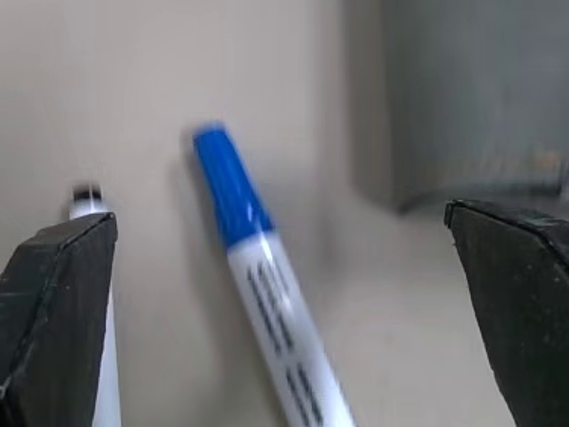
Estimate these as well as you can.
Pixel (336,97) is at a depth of 0.16 meters.
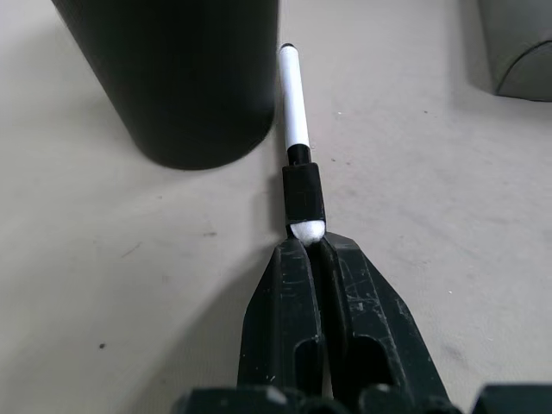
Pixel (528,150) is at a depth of 0.13 meters.
